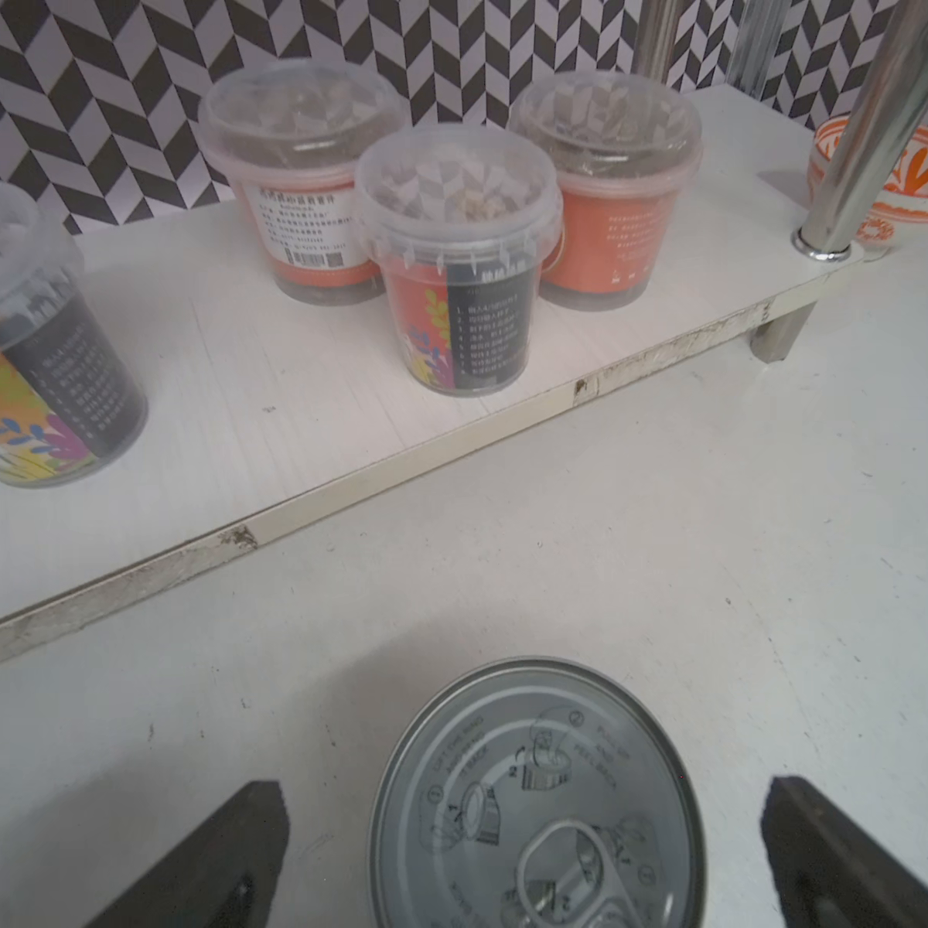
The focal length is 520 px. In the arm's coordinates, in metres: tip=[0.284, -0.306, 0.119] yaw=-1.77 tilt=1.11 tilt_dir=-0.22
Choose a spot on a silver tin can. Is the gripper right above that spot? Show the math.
Silver tin can: at (537, 771)
Where the gripper would land: (493, 809)
Gap right in the picture ≈ 0.011 m
Gap up in the picture ≈ 0.008 m
Picture right, in the arm's axes = (cos(yaw), sin(yaw)) = (cos(-1.77), sin(-1.77)) = (-0.198, -0.980)
Picture up, in the arm's axes = (-sin(yaw), cos(yaw)) = (0.980, -0.198)
Move = gap right * picture right + gap up * picture up = 0.011 * (-0.198, -0.980) + 0.008 * (0.980, -0.198) = (0.006, -0.012) m
New position = tip + move = (0.284, -0.306) + (0.006, -0.012) = (0.290, -0.318) m
Distance to move = sqrt(0.006^2 + (-0.012)^2) = 0.013 m
Lined up (within 0.02 m)? 0.013 < 0.02, so yes
